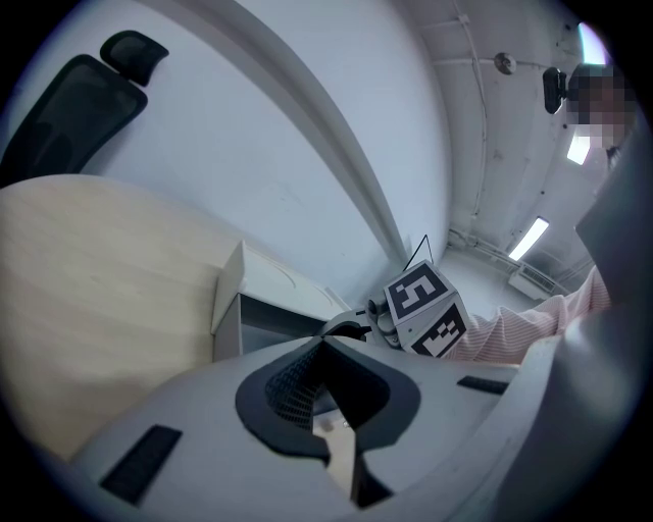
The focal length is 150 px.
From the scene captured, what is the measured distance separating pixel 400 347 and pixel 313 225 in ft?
2.894

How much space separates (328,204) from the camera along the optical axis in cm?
94.0

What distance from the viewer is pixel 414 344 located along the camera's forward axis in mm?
105

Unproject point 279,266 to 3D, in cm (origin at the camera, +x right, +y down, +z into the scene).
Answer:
(-9.6, 1.4, 30.3)

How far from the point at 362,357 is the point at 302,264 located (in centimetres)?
96.7

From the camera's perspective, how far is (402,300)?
0.142 meters

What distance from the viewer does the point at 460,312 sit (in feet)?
0.337

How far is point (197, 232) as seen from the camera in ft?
1.087

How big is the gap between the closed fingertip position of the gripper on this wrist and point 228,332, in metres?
0.095

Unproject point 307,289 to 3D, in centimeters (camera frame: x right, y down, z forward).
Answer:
(-3.8, 5.9, 30.4)

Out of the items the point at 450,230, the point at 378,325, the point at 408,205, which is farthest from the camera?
the point at 450,230

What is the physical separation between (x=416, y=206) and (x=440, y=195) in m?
0.800

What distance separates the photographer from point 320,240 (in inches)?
40.63

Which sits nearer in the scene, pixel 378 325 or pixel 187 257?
pixel 378 325

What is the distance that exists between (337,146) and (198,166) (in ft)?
2.377

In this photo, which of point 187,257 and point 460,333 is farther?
point 187,257

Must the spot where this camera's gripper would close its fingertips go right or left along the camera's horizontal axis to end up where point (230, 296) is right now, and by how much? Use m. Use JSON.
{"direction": "left", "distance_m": 0.108}

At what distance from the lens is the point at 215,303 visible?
177 mm

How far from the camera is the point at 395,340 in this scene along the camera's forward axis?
0.136 metres

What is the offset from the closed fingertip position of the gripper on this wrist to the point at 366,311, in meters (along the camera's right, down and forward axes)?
(0.044, 0.014, 0.081)

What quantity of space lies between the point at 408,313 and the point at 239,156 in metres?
0.792

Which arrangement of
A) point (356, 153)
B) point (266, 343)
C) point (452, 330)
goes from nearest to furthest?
point (452, 330), point (266, 343), point (356, 153)

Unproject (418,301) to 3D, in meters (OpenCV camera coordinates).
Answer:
(0.084, 0.038, 0.125)

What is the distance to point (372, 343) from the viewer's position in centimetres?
15.5

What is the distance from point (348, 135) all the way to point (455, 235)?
11.898 feet

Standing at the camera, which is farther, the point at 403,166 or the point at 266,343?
the point at 403,166

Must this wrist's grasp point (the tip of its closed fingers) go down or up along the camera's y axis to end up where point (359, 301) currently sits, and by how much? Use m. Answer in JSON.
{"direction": "down", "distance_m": 0.447}
